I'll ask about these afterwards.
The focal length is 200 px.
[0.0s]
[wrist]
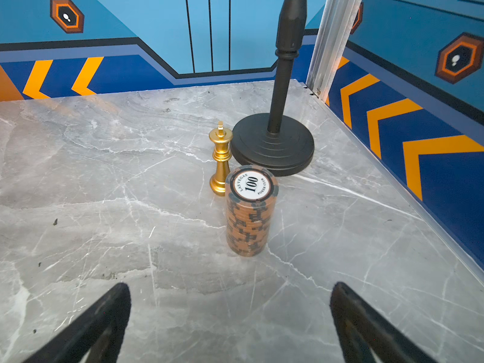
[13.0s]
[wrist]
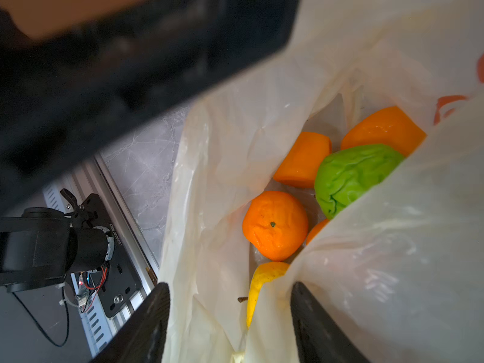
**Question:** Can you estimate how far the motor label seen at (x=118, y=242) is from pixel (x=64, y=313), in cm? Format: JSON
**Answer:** {"estimate_cm": 15.0}

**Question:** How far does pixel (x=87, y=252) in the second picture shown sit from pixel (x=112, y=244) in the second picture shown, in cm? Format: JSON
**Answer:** {"estimate_cm": 3.7}

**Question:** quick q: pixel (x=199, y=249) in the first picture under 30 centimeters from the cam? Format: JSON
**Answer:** {"estimate": true}

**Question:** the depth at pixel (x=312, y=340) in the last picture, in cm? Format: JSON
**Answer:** {"estimate_cm": 7.6}

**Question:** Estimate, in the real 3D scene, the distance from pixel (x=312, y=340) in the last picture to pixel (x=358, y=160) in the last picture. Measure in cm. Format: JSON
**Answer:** {"estimate_cm": 12.1}

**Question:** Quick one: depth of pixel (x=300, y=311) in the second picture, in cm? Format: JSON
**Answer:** {"estimate_cm": 8.4}

